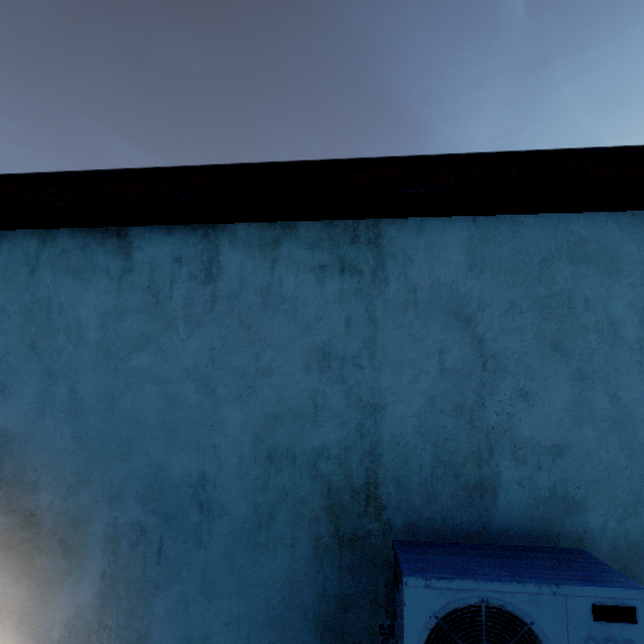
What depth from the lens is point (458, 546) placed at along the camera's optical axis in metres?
1.73

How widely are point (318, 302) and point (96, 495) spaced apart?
55.2 inches

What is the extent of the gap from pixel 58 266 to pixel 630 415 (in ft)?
9.12

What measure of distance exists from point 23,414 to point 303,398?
1401mm

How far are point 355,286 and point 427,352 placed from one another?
0.46m

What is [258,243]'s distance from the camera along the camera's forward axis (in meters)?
2.11

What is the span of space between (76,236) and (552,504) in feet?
8.48

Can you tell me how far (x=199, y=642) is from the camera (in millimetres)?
1787

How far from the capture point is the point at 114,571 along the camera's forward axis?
1.87 meters

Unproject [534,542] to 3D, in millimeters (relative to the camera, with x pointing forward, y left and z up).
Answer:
(1789, -903, -943)

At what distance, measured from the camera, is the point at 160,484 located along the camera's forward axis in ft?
6.32

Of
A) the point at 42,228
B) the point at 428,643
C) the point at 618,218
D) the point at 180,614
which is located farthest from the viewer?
the point at 42,228

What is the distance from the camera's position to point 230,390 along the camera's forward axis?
1.99m

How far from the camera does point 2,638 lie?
6.03 ft

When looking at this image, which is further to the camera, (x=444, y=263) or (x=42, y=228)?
(x=42, y=228)

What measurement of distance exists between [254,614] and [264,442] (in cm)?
76

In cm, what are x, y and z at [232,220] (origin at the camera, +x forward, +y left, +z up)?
(211, 44, 49)

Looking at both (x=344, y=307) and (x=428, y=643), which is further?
(x=344, y=307)

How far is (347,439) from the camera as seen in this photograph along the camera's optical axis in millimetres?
1915

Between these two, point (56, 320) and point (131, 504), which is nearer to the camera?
point (131, 504)

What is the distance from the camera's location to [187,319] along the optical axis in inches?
81.4

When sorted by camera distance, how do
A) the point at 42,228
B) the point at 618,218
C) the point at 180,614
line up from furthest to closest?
the point at 42,228, the point at 618,218, the point at 180,614

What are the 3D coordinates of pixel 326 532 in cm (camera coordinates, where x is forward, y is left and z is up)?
(184, -2, -95)
